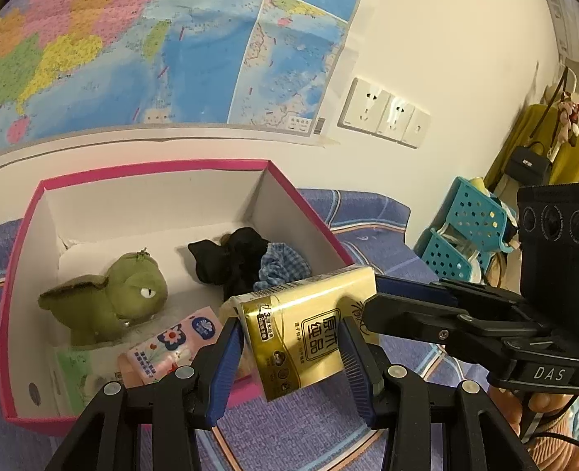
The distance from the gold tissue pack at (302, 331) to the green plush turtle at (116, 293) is 16.9 cm.
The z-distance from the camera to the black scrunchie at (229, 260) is 26.6 cm.
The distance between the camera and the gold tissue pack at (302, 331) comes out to 10.9 cm.
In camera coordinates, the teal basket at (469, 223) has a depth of 69.3 cm.
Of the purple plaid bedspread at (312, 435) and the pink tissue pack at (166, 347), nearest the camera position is the pink tissue pack.
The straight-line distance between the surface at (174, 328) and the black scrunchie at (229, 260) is 11.6 cm.
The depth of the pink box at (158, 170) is 25.5 cm.
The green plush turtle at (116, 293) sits 17.8 cm from the camera.
